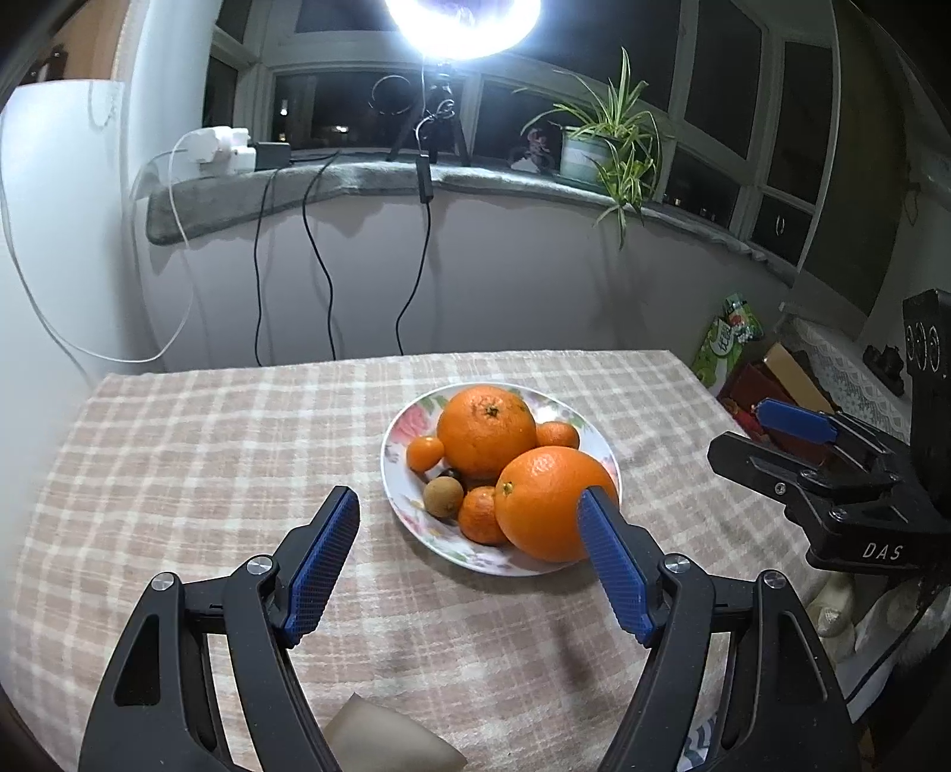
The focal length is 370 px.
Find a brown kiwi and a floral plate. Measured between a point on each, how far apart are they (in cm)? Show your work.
Brown kiwi: at (443, 496), depth ≈ 22.1 cm
Floral plate: at (398, 475), depth ≈ 24.0 cm
Offset across the image ≈ 3.3 cm
Depth offset = 24.0 − 22.1 = 1.9 cm
Distance = √(offset across the image² + depth offset²) = √(3.3² + 1.9²) = 3.8 cm
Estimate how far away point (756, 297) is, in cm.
76.8
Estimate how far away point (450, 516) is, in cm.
22.8
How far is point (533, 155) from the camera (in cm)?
102.3
